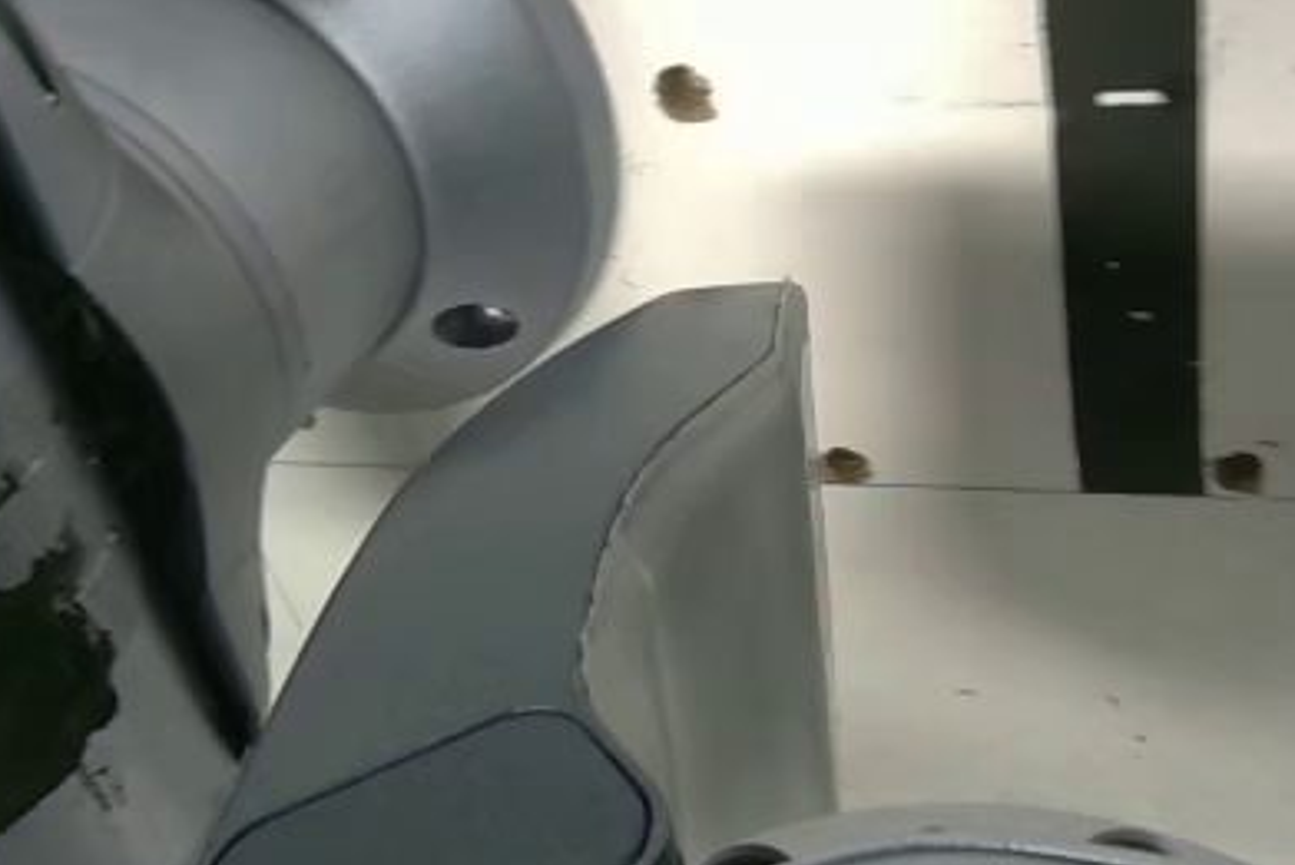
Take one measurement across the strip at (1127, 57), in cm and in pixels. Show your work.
True span: about 1.9 cm
Endpoints: (1048, 58), (1197, 57)
Apparent span = sqrt((1197 - 1048)^2 + (58 - 57)^2) = 149 px
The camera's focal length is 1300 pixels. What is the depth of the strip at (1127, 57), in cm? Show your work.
Depth = focal length * true span / apparent span = 1300 * 1.9 / 149 = 16.6 cm
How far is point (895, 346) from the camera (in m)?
0.20
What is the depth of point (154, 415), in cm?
13.2
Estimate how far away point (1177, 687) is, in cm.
23.4
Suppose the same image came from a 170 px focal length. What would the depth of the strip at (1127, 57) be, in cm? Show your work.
Depth = focal length * true span / apparent span = 170 * 1.9 / 149 = 2.2 cm
